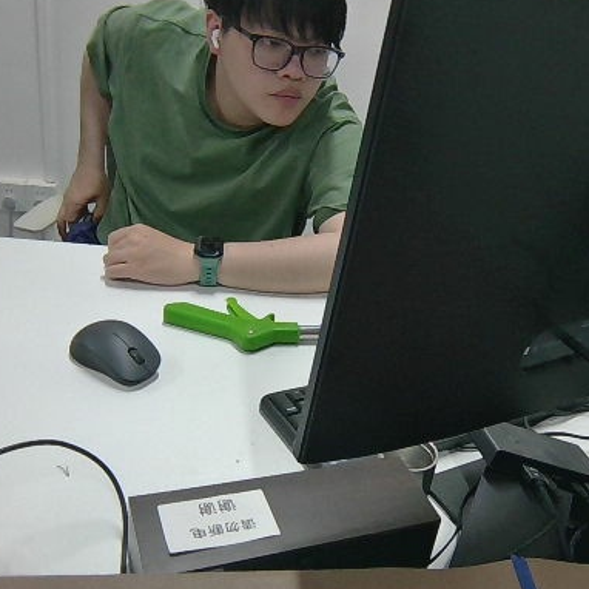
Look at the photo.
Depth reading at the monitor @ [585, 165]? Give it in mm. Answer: 455 mm.
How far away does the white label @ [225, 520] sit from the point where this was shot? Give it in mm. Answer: 523 mm.
